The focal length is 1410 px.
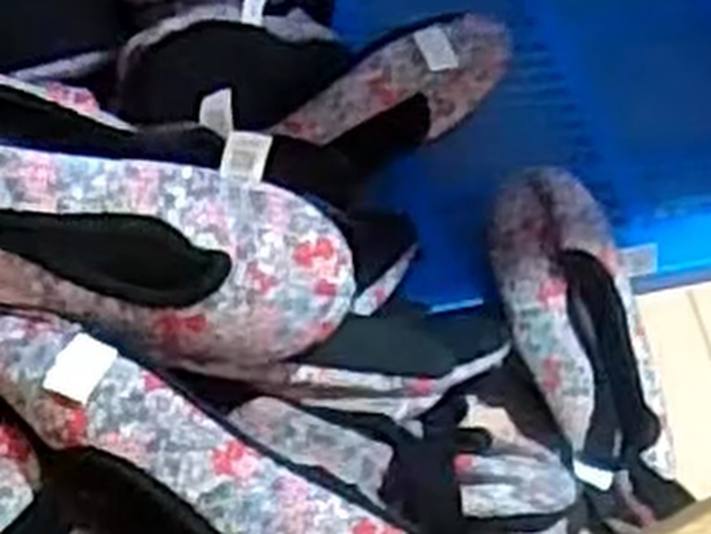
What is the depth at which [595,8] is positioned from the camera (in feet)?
3.864

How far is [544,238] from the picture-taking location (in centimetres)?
97.6

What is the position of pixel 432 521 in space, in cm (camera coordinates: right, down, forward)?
(4.1, 13.4, 73.7)

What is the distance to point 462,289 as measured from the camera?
3.269ft

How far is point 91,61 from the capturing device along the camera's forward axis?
825mm

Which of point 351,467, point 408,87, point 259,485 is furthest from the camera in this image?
point 408,87

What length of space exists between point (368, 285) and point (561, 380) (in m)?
0.142

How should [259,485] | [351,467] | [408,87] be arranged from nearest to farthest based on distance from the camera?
[259,485] → [351,467] → [408,87]

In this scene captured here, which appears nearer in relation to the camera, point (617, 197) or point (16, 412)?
point (16, 412)

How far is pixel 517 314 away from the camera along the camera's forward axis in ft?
3.150

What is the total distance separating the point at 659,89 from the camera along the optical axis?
1132mm

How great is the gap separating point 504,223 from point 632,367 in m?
0.133

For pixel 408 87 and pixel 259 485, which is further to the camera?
pixel 408 87

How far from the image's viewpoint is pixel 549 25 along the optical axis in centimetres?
115.3

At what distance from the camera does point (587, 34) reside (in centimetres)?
115.7

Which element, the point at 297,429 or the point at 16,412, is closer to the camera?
the point at 16,412

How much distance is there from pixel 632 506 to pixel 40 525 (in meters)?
0.392

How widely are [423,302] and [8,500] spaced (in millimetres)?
385

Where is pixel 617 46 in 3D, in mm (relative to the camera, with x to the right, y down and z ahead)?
(209, -175, 1156)

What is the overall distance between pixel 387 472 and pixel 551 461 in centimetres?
10.3

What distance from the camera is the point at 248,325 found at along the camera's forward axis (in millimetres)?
682

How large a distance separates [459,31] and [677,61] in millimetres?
234

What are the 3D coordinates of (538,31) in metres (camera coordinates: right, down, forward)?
(0.145, -0.187, 1.149)
